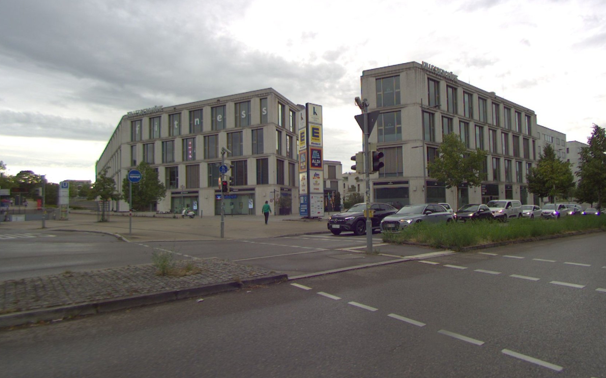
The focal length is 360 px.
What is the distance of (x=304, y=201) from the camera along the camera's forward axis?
31.9m

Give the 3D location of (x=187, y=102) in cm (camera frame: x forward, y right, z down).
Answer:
(5402, -1753, -1262)

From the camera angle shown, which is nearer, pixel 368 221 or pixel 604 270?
pixel 604 270

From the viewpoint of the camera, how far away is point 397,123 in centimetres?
4066

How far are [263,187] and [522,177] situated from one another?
42.9 metres

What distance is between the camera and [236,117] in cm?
5047

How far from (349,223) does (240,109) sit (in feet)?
119

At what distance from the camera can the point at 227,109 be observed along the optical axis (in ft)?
166

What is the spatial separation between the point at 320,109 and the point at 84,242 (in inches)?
885

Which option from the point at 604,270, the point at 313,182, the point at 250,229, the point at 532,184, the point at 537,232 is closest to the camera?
the point at 604,270

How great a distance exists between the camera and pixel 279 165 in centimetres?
5040

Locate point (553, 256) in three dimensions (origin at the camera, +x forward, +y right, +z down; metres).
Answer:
(8.82, 6.22, 1.62)

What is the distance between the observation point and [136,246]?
36.8 ft

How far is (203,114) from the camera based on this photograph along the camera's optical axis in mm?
52313

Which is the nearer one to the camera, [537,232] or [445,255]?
[445,255]

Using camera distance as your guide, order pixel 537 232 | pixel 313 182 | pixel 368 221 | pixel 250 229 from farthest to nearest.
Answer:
pixel 313 182 > pixel 250 229 > pixel 537 232 > pixel 368 221

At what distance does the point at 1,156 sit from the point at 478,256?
182 ft

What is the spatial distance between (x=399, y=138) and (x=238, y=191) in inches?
1157

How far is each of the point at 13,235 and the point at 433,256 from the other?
1633 centimetres

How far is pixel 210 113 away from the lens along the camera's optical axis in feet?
171

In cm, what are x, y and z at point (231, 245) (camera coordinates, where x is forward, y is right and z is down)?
(1154, -231, 174)

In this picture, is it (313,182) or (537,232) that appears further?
(313,182)

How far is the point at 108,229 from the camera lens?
19256 millimetres
